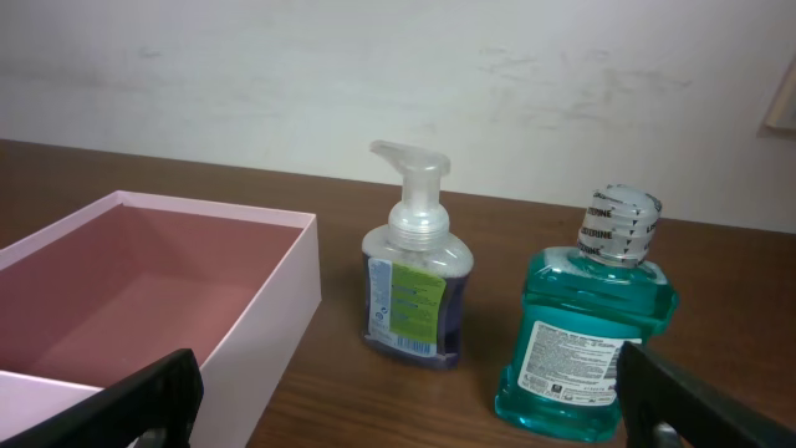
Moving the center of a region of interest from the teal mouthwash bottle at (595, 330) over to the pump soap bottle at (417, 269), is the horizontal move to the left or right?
Left
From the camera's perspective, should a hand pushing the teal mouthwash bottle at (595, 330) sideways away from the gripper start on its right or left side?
Left
